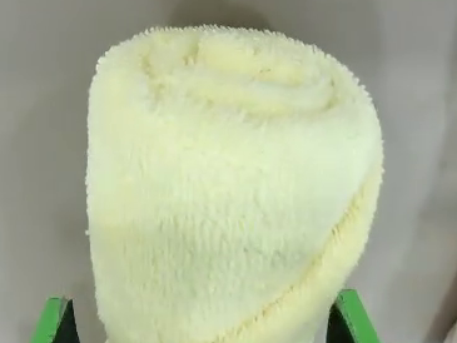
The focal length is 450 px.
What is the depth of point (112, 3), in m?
0.13
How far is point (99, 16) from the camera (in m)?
0.14
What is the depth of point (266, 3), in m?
0.14
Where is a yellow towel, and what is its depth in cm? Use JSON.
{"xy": [237, 147], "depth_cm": 8.9}
